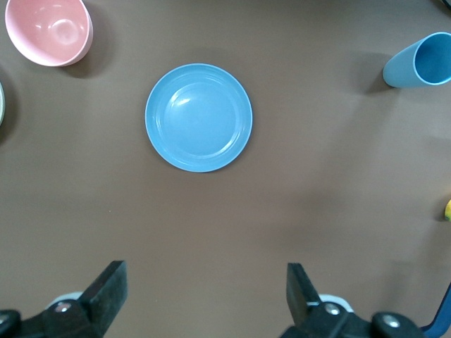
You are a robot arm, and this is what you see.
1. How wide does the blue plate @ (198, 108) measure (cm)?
Approx. 19.9 cm.
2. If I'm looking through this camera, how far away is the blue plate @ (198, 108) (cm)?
Approx. 52.0 cm.
